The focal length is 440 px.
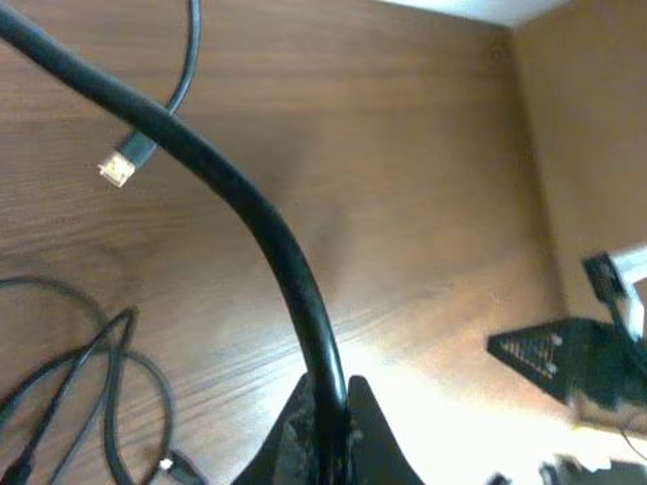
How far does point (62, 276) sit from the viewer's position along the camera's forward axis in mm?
342

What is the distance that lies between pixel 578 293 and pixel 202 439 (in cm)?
79.8

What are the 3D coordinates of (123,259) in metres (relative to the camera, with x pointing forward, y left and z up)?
(0.370, 0.166, -0.014)

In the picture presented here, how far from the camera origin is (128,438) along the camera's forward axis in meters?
0.358

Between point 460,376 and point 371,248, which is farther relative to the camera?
point 460,376

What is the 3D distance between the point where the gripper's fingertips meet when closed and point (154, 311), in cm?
32.3

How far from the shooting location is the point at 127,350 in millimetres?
364

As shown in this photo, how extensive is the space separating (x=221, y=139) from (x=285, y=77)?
0.380 feet

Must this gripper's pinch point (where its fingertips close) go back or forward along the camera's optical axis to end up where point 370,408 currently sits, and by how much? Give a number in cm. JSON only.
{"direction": "back", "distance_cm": 1.9}

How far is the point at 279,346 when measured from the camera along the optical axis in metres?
0.454

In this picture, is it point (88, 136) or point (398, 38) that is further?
point (398, 38)

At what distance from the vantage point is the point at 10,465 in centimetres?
31.0

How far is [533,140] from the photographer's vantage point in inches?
34.35

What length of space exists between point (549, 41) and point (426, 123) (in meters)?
0.383

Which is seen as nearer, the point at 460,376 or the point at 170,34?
the point at 170,34

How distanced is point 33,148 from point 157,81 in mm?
121

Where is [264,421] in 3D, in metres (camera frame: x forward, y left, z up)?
(0.434, 0.057, -0.177)

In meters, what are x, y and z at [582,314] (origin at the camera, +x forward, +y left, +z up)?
(0.876, -0.537, -0.149)

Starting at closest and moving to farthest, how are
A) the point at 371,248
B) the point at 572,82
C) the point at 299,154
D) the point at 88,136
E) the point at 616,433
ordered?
the point at 88,136
the point at 299,154
the point at 371,248
the point at 572,82
the point at 616,433

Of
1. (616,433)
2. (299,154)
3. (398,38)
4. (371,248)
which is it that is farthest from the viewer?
(616,433)

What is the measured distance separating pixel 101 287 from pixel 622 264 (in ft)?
1.400

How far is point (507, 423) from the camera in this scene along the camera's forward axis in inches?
27.81

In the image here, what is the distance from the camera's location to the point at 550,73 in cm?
82.7

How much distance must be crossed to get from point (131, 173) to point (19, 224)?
0.300ft

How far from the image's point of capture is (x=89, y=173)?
361 millimetres

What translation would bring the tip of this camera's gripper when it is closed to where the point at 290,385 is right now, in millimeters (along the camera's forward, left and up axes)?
(362, 37, -115)

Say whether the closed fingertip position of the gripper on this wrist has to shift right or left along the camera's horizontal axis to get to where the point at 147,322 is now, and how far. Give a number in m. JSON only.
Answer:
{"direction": "left", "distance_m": 0.152}
